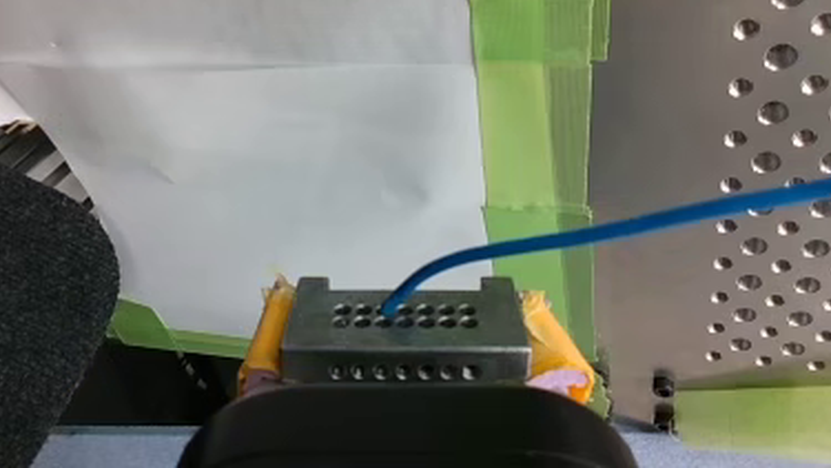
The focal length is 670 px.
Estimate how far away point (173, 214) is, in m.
0.377
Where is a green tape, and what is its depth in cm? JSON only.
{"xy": [532, 21], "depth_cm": 21.8}
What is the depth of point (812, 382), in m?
0.296
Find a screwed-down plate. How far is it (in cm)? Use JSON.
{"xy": [727, 114], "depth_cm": 22.0}
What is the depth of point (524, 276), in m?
0.306
